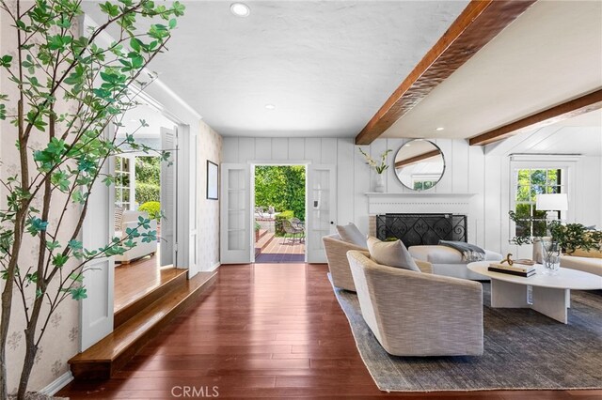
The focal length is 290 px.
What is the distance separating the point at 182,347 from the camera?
244 cm

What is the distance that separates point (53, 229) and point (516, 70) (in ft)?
13.1

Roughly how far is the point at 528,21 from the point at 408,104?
1381 millimetres

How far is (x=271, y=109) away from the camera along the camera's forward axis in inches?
157

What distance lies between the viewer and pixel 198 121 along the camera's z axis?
14.4 ft

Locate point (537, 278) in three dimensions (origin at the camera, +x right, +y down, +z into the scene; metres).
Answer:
(2.32, 0.77, 2.87)

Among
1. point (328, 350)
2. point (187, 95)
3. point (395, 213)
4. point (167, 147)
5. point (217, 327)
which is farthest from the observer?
point (395, 213)

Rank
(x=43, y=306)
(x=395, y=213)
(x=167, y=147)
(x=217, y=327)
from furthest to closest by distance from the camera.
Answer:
(x=395, y=213)
(x=167, y=147)
(x=217, y=327)
(x=43, y=306)

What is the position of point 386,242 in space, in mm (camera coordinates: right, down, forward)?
(706, 355, 2426)

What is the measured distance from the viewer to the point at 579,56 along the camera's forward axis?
8.32 feet

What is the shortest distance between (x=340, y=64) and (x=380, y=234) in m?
3.70

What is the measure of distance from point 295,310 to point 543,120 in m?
4.21

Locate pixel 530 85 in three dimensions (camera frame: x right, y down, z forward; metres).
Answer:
(2.48, -1.24, 3.17)

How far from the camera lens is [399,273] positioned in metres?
2.10

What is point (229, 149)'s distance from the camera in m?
5.76

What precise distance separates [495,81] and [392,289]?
248cm

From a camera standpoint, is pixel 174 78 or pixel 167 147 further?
pixel 167 147

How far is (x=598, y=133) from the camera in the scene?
5.18m

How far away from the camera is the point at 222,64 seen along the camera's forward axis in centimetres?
271

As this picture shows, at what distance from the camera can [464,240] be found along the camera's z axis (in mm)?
5574

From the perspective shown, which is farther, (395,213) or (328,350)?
(395,213)

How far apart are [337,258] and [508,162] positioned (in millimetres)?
4394

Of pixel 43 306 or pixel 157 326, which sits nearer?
pixel 43 306
